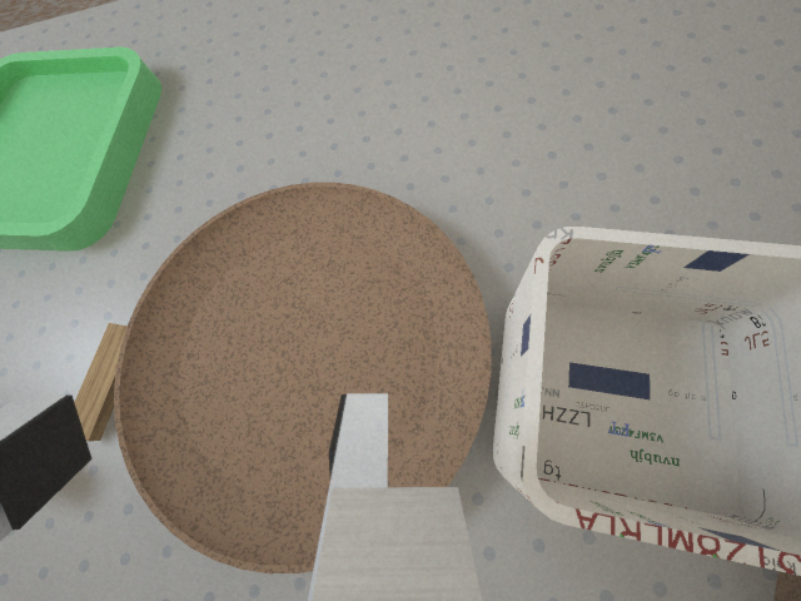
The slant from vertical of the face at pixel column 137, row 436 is 51 degrees.
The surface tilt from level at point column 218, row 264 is 24 degrees.
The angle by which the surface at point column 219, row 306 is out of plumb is 90 degrees.
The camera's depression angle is 70 degrees.
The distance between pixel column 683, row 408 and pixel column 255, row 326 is 22 cm.
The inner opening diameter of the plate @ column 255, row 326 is 19 cm.
